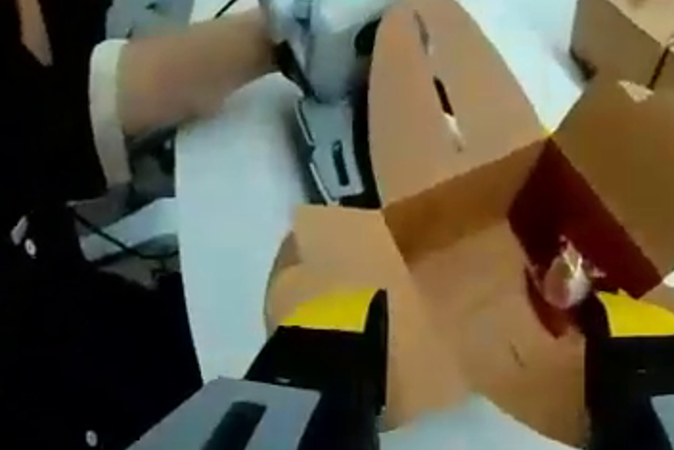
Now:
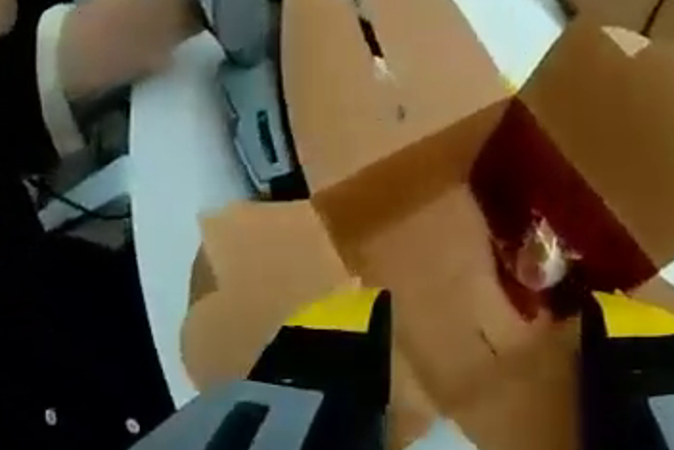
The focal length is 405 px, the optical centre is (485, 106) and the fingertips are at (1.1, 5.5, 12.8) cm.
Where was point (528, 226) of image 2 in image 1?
[557, 252]
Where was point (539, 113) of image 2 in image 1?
[568, 153]
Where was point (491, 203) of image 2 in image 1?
[526, 234]
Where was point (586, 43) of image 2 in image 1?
[604, 94]
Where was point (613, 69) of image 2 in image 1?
[625, 113]
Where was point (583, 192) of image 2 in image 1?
[603, 214]
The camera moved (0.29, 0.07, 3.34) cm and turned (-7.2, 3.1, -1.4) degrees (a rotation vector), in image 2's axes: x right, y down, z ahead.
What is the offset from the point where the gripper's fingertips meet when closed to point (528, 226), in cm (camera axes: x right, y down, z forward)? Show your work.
In image 1: (557, 252)
Lens distortion: too large to triangulate
Depth by eye ≈ 18.2 cm
Right of the camera ≈ 2.0 cm
Down from the camera ≈ 5.6 cm
From the fingertips = (right, down, depth) − fingertips = (2.0, 5.6, 18.2) − (1.1, 5.5, 12.8) = (0.9, 0.1, 5.4) cm
Between the fingers? no
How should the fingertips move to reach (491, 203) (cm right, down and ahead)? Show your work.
In image 1: (526, 234)
Lens distortion: too large to triangulate
Depth by eye ≈ 19.7 cm
Right of the camera ≈ 0.3 cm
Down from the camera ≈ 4.9 cm
From the fingertips = (right, down, depth) − fingertips = (0.3, 4.9, 19.7) − (1.1, 5.5, 12.8) = (-0.8, -0.6, 6.9) cm
Between the fingers? no
